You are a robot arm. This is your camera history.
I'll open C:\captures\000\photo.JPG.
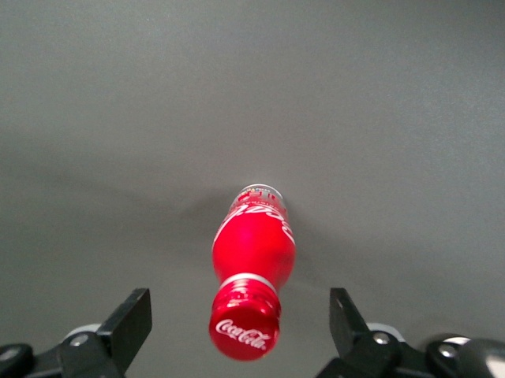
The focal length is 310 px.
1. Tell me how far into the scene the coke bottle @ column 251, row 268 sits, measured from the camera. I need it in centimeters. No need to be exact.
approximately 16 cm
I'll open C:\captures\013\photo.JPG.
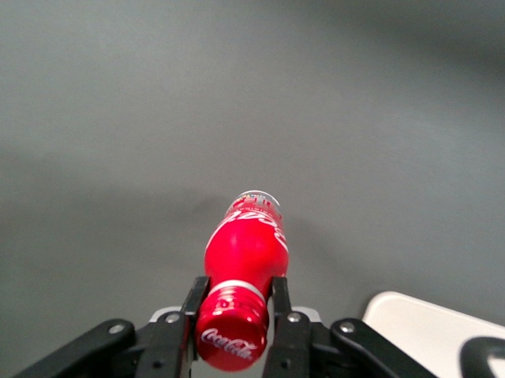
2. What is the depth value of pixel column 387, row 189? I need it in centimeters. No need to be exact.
approximately 41 cm
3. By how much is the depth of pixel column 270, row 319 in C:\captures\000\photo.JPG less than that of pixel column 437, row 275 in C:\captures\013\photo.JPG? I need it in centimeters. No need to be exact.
29 cm
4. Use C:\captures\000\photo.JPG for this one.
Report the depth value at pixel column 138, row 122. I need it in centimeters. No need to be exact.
approximately 28 cm
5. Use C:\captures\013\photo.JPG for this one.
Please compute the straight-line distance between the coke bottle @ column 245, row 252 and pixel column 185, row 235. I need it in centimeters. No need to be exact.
approximately 27 cm
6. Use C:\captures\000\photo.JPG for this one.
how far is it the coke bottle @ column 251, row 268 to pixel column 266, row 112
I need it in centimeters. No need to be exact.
approximately 17 cm
